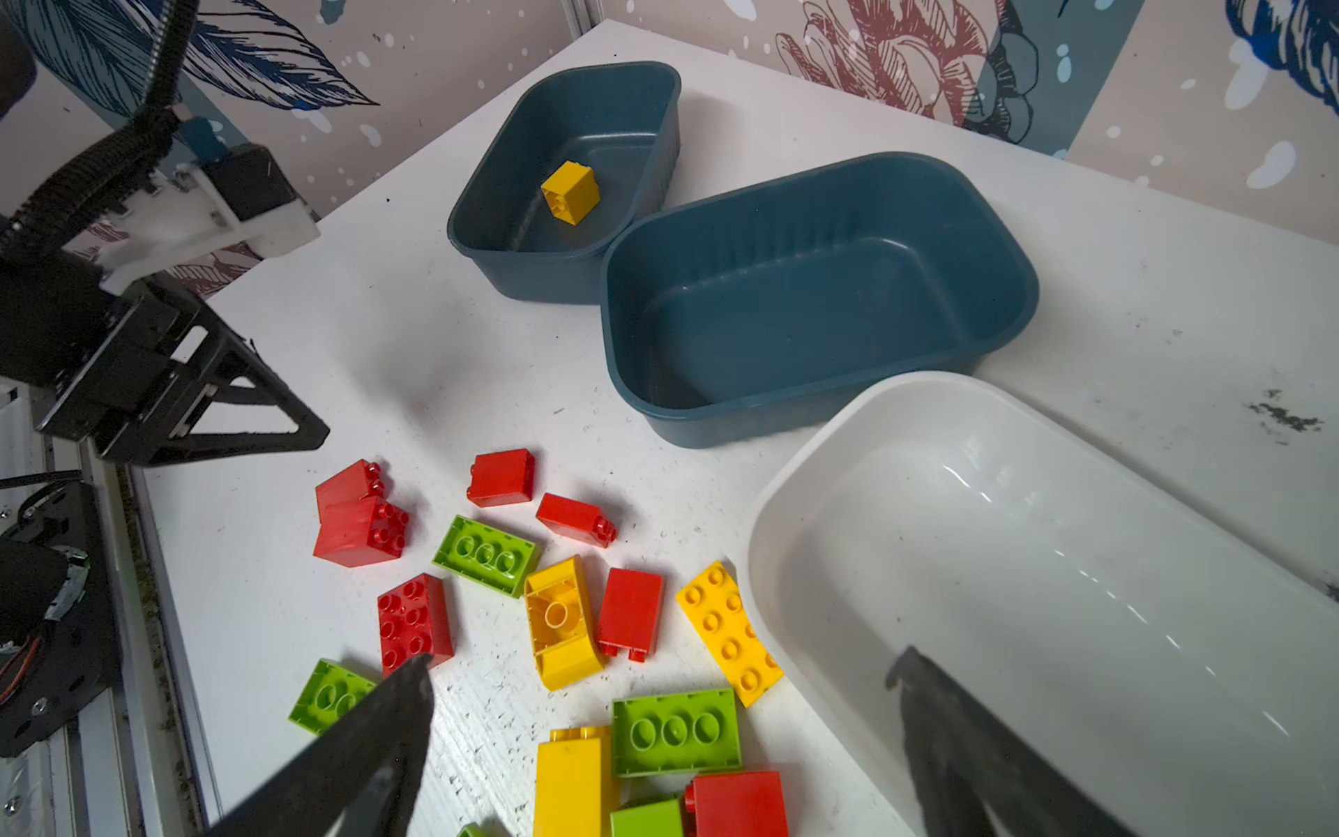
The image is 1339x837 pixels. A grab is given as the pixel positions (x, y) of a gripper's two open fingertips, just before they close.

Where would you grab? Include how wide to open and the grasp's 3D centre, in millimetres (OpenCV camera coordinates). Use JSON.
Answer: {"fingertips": [[464, 479], [545, 481]], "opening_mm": 63, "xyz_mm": [-115, 46, 331]}

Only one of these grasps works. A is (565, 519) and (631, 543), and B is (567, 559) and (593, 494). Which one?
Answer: B

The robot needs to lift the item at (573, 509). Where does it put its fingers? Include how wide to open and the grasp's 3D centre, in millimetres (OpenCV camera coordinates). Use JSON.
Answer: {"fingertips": [[573, 558], [595, 497]], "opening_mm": 38, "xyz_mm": [-53, 69, 299]}

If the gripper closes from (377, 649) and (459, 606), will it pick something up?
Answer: Yes

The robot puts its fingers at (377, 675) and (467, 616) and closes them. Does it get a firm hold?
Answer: Yes

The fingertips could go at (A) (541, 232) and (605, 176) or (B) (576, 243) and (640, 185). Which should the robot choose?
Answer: A

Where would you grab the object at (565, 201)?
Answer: [[545, 232], [604, 178]]

